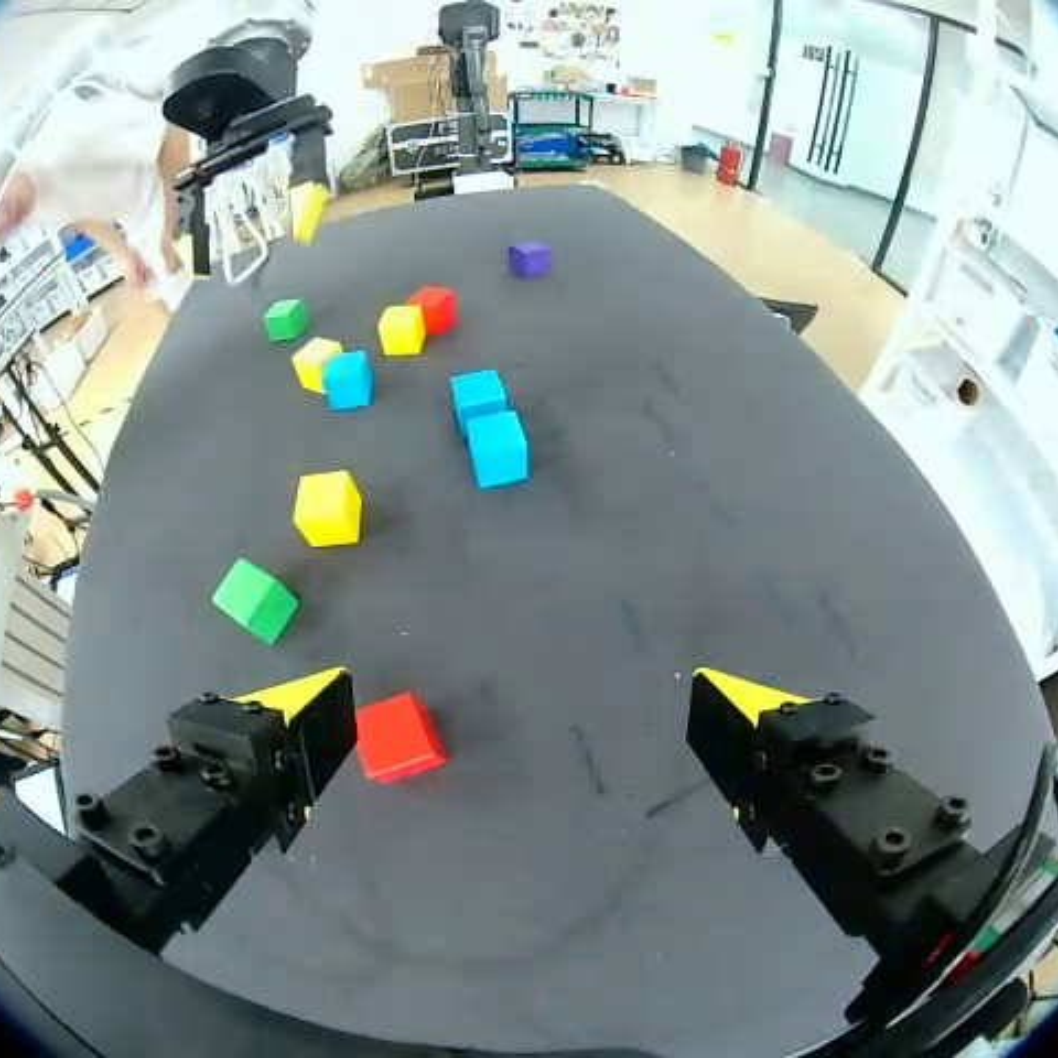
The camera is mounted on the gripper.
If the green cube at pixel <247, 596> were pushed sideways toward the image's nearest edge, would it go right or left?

left

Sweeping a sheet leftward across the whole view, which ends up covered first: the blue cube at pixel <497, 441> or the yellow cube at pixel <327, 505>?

the blue cube

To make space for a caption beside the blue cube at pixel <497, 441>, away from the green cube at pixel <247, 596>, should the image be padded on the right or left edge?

right

